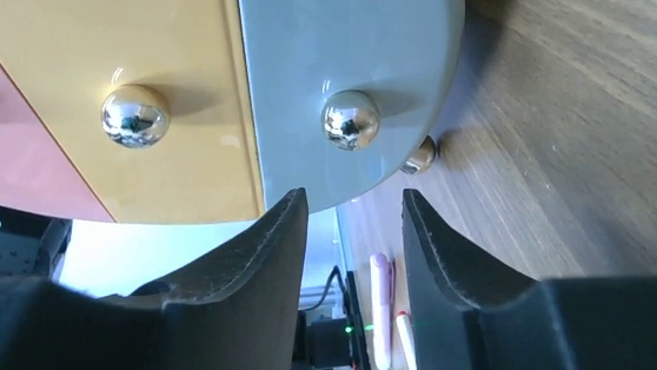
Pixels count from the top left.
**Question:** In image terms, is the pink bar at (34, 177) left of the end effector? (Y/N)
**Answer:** Y.

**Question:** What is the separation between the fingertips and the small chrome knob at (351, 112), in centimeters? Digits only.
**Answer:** 3.6

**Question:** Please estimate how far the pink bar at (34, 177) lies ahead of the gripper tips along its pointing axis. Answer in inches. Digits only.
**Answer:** 1.5

